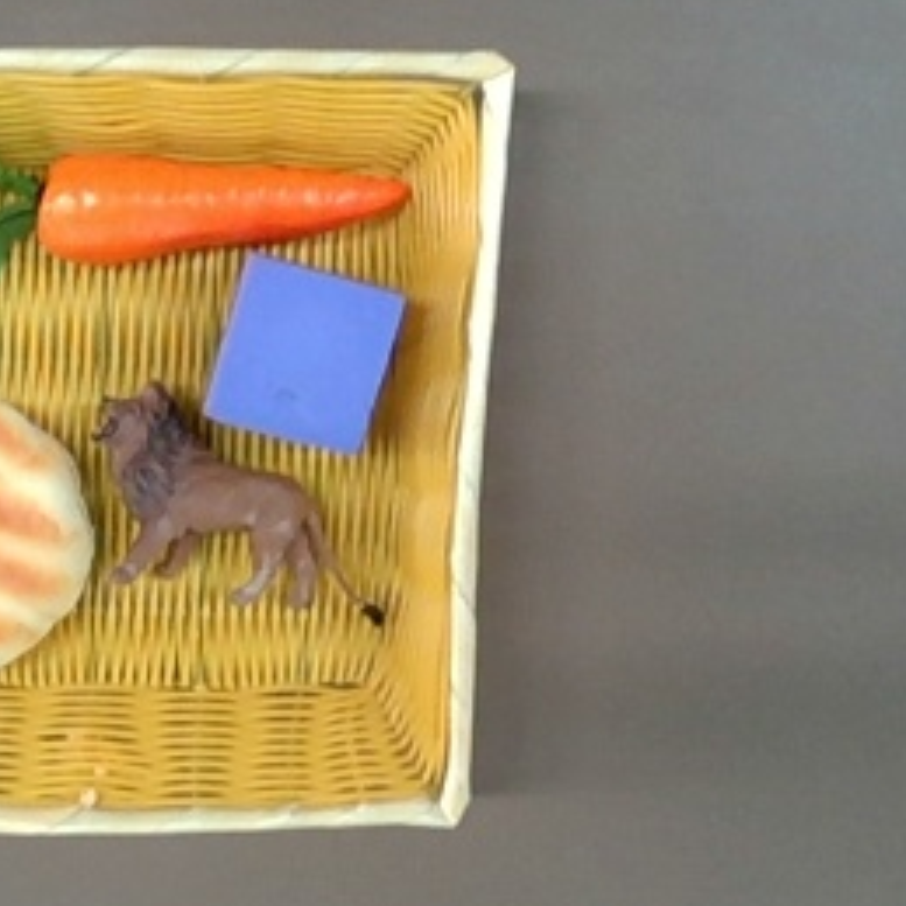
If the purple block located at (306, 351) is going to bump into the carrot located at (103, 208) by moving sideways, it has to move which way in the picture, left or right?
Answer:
left
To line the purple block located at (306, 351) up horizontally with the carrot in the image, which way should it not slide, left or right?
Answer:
right
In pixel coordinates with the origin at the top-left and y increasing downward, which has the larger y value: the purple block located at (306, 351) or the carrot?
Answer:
the purple block
